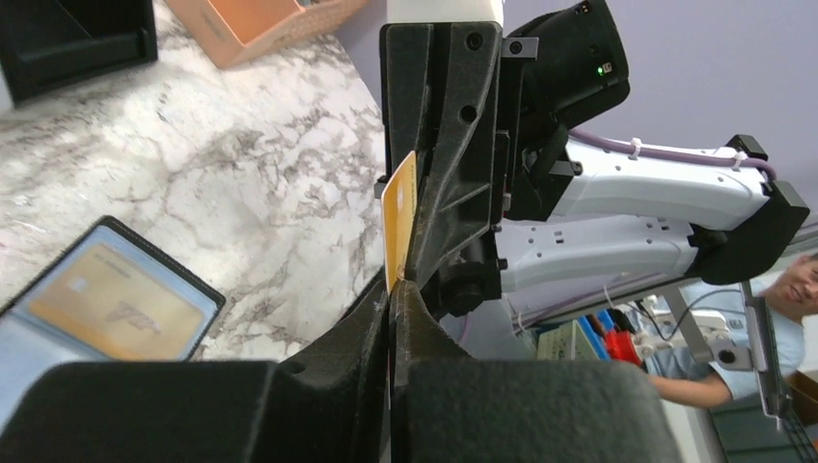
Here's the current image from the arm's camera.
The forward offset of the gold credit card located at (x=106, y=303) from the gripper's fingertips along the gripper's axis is 6 cm.
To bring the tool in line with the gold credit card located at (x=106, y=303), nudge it left.
